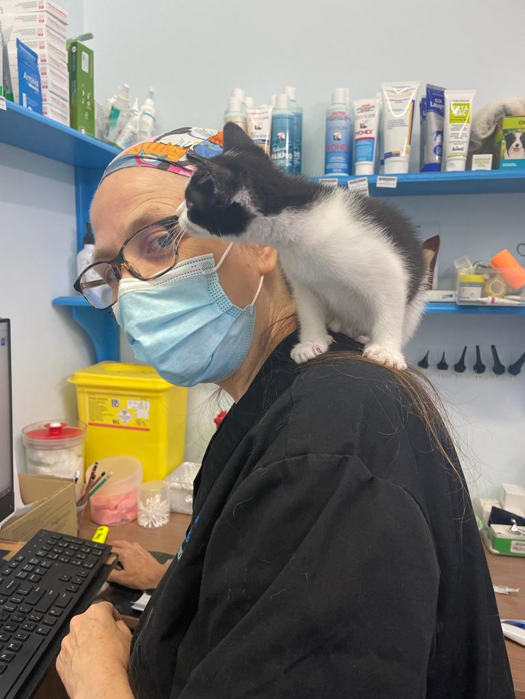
In the real world, the longest dimension of the cardboard box at 81,87 is about 6.1 inches.
The breadth of the blue surgical mask is about 6.1 inches.
The estimated width of the yellow sharps container at 132,416 is 8.4 inches.
The real-world width of the white plastic bottle at 339,135 is close to 1.8 inches.
Lengthwise, the white plastic bottle at 339,135 comes in at around 5.8 inches.
Between the cardboard box at 81,87 and the blue surgical mask, the one closer to the camera is the blue surgical mask.
